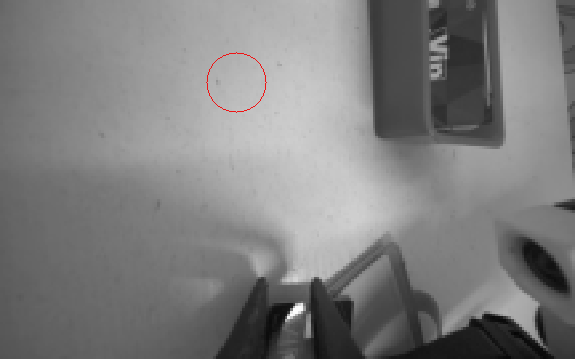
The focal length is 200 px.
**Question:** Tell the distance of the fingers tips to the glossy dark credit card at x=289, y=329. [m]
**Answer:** Around 0.023 m.

